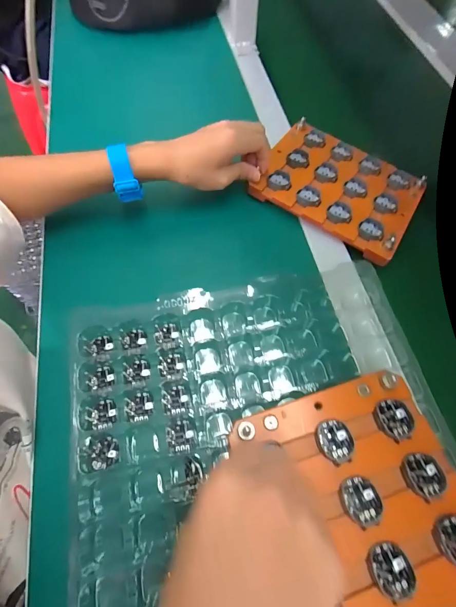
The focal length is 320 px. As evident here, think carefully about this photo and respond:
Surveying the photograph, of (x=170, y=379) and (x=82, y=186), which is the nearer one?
(x=170, y=379)

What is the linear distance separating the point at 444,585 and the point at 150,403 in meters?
0.243

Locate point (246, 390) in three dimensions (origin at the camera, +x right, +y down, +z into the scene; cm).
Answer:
(1.8, 8.2, 29.7)

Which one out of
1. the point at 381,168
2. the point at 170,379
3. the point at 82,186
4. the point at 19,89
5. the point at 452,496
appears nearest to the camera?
the point at 452,496

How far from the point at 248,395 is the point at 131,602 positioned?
166mm

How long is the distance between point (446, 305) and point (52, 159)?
4.566 ft

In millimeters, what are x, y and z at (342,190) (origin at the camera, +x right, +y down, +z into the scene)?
(141, -139, 391)

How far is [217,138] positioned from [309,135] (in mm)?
169

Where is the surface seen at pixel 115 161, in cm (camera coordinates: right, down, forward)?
(-11.3, -14.3, 31.9)

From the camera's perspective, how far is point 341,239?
367 millimetres

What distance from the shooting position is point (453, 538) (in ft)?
0.688

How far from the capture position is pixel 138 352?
30.7 centimetres

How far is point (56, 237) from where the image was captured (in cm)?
37.1

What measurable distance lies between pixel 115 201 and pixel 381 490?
38.4 cm

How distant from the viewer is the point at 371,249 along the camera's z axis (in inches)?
13.97

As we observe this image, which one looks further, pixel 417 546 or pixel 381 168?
pixel 381 168

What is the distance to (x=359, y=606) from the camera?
0.652ft

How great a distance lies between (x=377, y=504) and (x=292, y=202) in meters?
0.306

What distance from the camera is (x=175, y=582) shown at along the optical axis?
140 mm

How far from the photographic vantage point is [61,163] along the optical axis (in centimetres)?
31.1

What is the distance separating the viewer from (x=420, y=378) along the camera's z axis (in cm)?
27.8

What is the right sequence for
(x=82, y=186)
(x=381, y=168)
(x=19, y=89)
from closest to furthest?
(x=82, y=186), (x=381, y=168), (x=19, y=89)

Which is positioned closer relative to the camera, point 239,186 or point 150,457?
point 150,457
